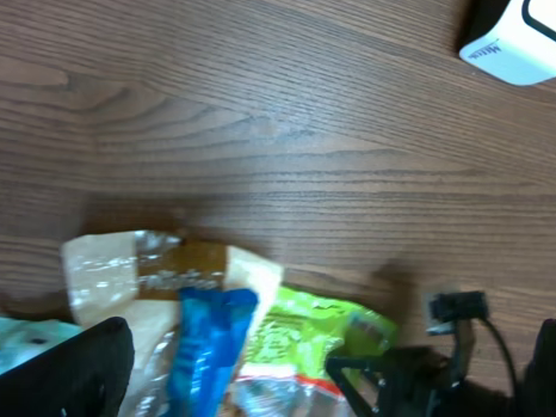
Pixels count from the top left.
Along the approach direction, how far must the gripper still advance to reach the green packet at column 314, row 326?
20.8 centimetres.
is the blue packet at column 218, row 311 more right than the gripper fingers
Yes or no?
No.
right shift needed to reach the green packet at column 314, row 326? Yes or no?
No.
Tell me the along-axis distance from the gripper's tips to the blue packet at column 218, row 311.
14.2 centimetres.
